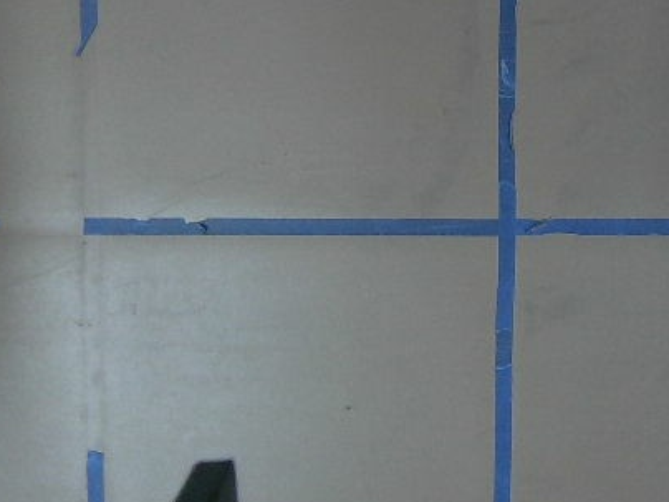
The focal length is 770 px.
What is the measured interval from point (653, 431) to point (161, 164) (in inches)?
13.14

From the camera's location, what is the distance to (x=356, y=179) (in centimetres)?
45.2

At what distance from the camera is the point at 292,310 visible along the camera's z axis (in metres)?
0.467

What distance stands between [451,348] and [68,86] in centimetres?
27.2

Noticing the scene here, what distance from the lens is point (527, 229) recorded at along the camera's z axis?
44.7 cm

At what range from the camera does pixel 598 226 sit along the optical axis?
44.3 cm

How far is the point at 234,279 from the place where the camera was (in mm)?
467

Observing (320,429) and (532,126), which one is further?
(320,429)

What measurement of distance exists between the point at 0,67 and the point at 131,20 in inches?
3.19

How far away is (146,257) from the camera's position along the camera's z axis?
47.0 cm

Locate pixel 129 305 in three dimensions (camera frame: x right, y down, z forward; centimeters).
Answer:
(-12.1, 3.2, 47.5)

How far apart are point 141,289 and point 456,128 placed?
20.9cm

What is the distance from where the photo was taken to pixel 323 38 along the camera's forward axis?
44.1 centimetres

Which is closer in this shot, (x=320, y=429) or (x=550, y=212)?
(x=550, y=212)

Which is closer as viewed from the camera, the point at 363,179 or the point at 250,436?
the point at 363,179

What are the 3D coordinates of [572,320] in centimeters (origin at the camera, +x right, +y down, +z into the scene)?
(14.1, 4.2, 45.2)

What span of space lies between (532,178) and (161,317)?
235 mm

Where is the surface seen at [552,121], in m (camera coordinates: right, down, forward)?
(0.127, -0.075, 0.436)

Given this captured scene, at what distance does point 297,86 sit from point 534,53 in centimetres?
13.9

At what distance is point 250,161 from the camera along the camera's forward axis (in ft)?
1.496

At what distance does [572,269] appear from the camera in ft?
1.469
